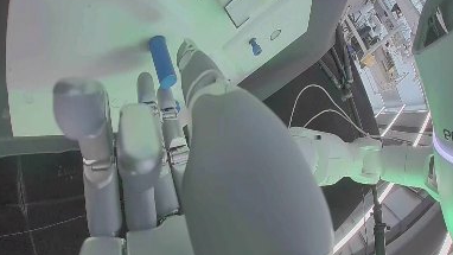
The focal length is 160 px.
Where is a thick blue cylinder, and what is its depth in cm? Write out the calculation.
Location: (161, 61)
Opposite edges: (154, 36), (169, 86)
Size in pixels = sqrt((169 - 154)**2 + (86 - 36)**2) = 52 px
Real size ~ 4.1 cm
Distance = focal length * real size / size in pixels = 160 * 4.1 / 52 = 12.6 cm
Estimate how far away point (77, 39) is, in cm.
9.9
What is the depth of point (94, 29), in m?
0.10
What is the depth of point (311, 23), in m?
0.28
